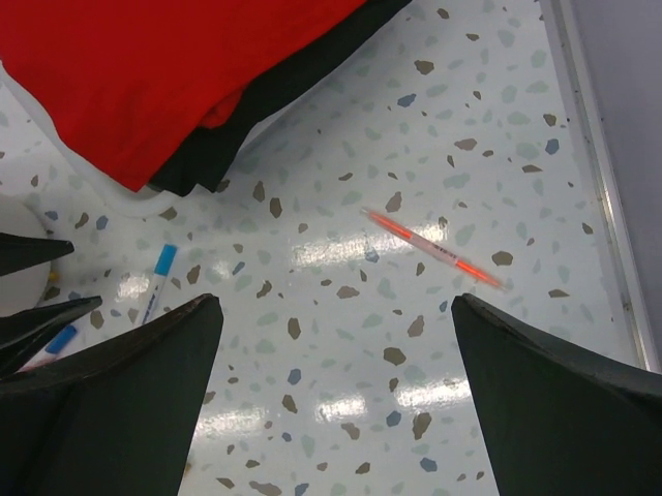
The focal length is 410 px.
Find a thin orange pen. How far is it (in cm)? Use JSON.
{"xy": [383, 221], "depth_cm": 38.7}
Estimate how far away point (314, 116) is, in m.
0.407
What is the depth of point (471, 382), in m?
0.133
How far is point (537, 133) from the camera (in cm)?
38.7
